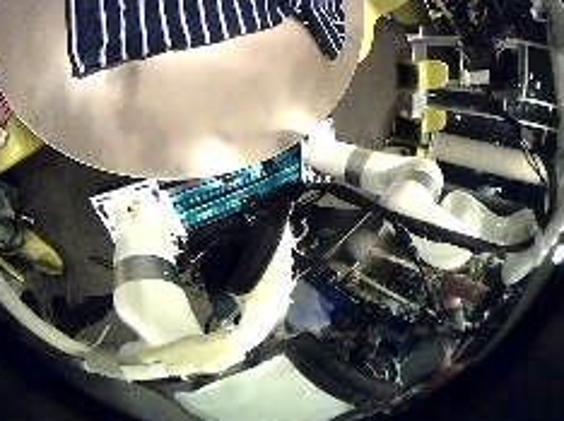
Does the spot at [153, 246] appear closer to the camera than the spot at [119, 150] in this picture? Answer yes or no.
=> No.
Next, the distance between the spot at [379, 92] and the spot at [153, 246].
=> 2626 mm.
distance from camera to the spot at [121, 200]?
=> 259 mm.
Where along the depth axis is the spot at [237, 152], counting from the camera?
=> 288 mm.
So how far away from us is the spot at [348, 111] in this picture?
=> 1605 mm.
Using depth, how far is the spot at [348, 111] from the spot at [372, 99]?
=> 577 mm.
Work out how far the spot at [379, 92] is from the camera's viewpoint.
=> 1868 mm.
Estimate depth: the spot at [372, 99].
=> 1820 mm.
